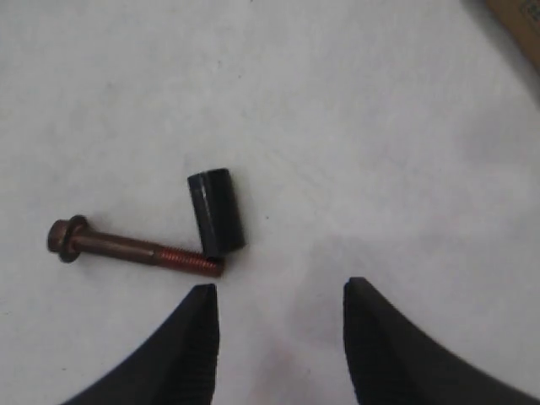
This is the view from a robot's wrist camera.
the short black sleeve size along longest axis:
34 mm.
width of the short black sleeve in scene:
17 mm.
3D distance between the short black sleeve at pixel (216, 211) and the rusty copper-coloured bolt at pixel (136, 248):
39 mm.
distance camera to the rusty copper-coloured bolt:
173 mm.
